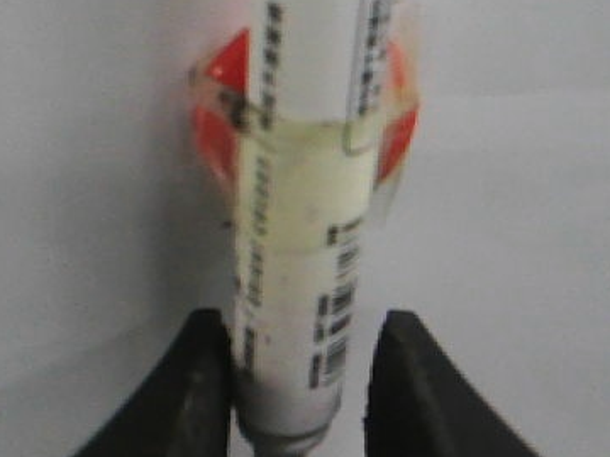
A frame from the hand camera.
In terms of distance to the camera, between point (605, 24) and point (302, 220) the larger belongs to point (605, 24).
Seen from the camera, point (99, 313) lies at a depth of 13 cm.
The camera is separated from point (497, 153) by 13 cm.
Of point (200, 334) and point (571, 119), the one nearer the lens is point (200, 334).
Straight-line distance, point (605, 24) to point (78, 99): 8 cm.
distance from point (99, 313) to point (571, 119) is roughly 8 cm
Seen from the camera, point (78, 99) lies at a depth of 11 cm.
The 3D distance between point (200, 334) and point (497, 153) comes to 5 cm.
